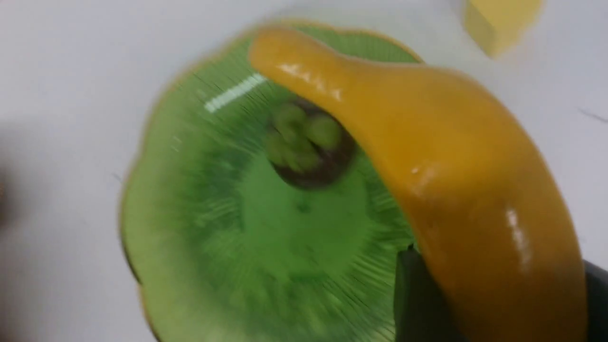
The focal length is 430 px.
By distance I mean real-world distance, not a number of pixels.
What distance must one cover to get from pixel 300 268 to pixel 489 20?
0.685 ft

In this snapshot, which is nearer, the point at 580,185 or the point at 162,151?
the point at 580,185

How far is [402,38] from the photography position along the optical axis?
331mm

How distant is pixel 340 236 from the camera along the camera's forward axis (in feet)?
1.008

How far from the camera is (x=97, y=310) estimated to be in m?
0.352

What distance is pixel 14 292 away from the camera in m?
0.379

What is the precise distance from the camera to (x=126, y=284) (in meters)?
0.350

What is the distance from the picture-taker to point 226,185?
1.113ft

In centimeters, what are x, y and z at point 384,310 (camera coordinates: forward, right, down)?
(28.4, 4.7, 8.7)

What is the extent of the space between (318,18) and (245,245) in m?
0.193

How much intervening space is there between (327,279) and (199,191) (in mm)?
121

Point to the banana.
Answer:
(427, 156)

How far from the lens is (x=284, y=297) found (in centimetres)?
30.6

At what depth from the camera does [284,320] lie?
0.980 ft

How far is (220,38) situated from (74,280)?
240 millimetres

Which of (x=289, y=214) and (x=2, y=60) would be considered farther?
(x=2, y=60)

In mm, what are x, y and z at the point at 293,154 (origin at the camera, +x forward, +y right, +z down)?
(267, -12, -15)

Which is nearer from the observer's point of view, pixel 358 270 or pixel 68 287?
pixel 358 270
